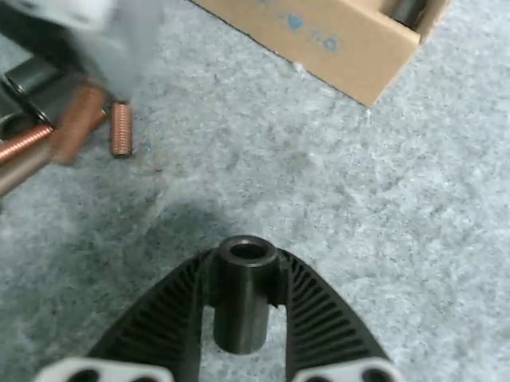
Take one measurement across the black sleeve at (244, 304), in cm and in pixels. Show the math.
Actual size: about 3.9 cm
Edges: (239, 354), (253, 237)
Size in pixels = sqrt((253 - 239)^2 + (354 - 237)^2) = 118 px
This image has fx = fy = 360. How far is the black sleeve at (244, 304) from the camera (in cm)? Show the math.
Distance = focal length * actual size / size in pixels = 360 * 3.9 / 118 = 11.9 cm
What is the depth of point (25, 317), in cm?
13.9
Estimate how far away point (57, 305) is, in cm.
14.3
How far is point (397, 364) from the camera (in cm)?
15.5
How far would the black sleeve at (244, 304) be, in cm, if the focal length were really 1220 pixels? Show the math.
Distance = focal length * actual size / size in pixels = 1220 * 3.9 / 118 = 40.3 cm
